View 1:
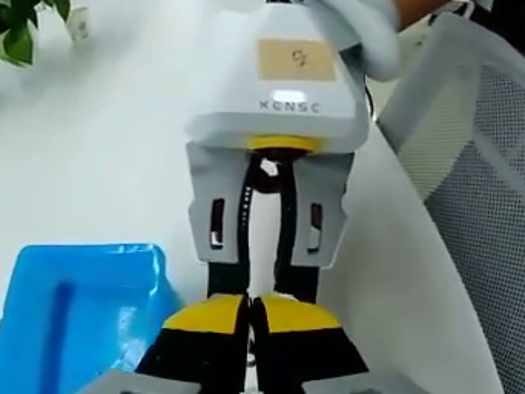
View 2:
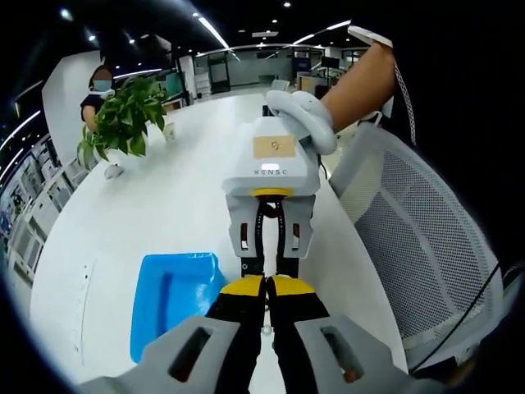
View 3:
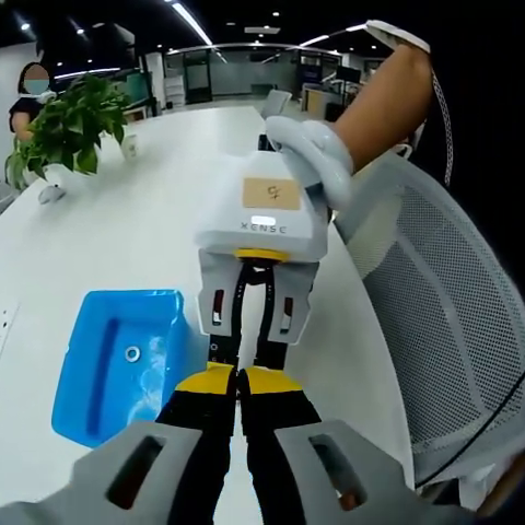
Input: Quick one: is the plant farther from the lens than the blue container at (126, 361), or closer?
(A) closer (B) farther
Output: B
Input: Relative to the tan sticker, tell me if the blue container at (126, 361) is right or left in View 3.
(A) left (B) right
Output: A
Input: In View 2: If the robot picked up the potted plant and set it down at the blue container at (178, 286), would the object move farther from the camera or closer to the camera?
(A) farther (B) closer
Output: B
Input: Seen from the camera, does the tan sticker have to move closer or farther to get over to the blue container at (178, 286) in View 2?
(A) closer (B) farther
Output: B
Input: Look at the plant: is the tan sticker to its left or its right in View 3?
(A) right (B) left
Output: A
